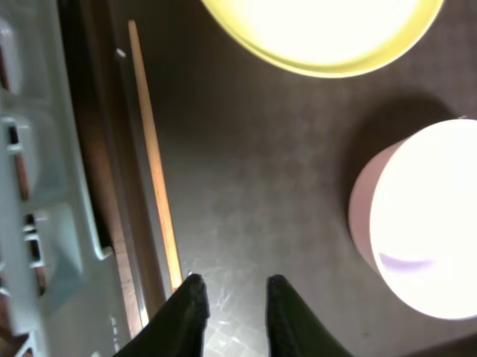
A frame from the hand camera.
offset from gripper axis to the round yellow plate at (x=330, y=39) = 67mm right, then 62mm up.
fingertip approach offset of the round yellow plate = 168mm.
